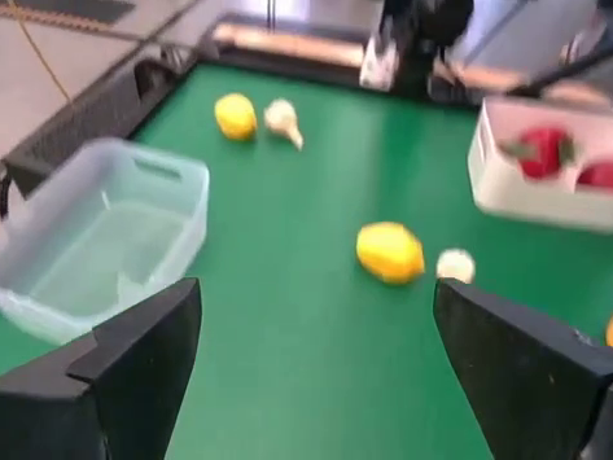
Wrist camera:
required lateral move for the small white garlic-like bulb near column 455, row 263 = Right
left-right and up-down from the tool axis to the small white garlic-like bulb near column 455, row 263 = 16.4 cm to the right, then 12.0 cm down
